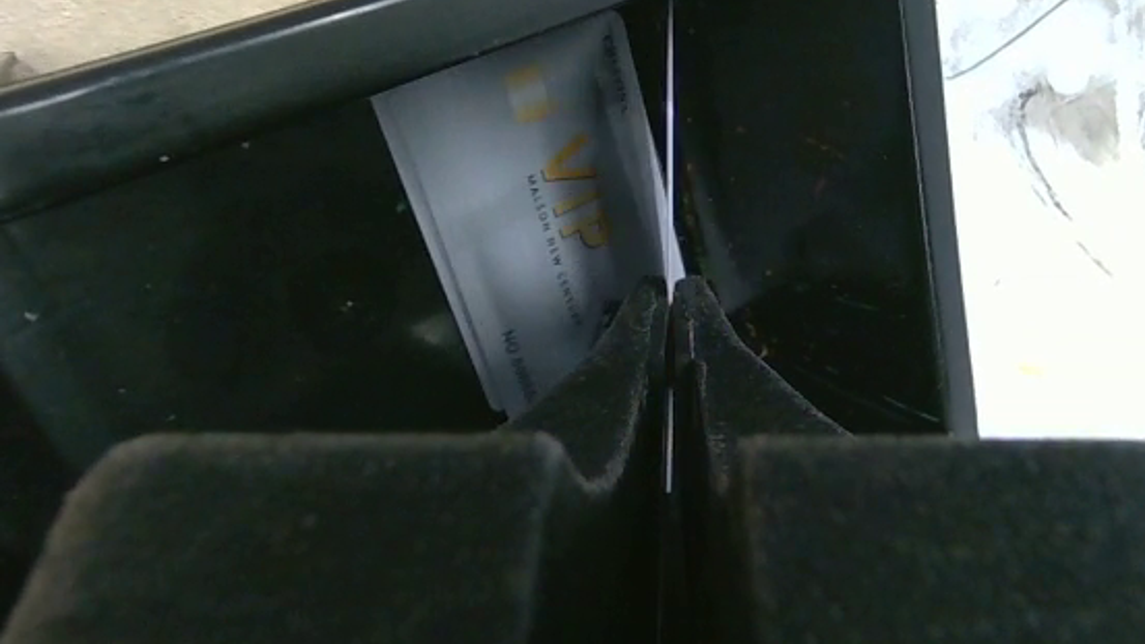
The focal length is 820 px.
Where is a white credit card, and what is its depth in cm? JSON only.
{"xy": [522, 145], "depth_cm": 17.1}
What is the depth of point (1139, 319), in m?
0.23
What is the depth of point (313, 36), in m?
0.07
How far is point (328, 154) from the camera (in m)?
0.15
